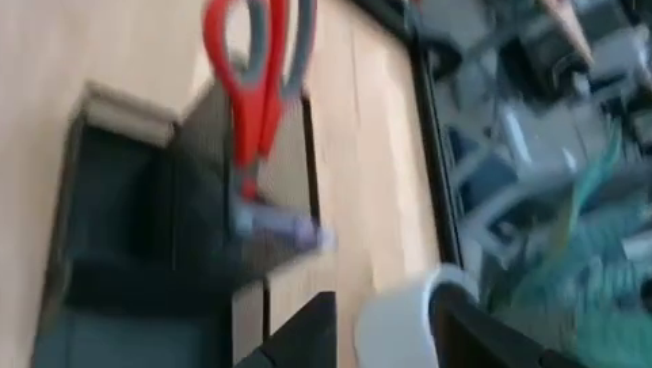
In image coordinates, must the red-handled scissors move up or down to reach the white pot at (x=397, y=360)? Answer: down
Looking at the image, are the gripper's fingertips to the left or to the right of the white pot at (x=397, y=360)? Answer: left
When the white pot at (x=397, y=360) is moved to the red-handled scissors, does it go right or left in the photo? Answer: left
Is the red-handled scissors supposed to come closer to the camera or go farther from the camera to get to the white pot at (x=397, y=360)? Answer: farther
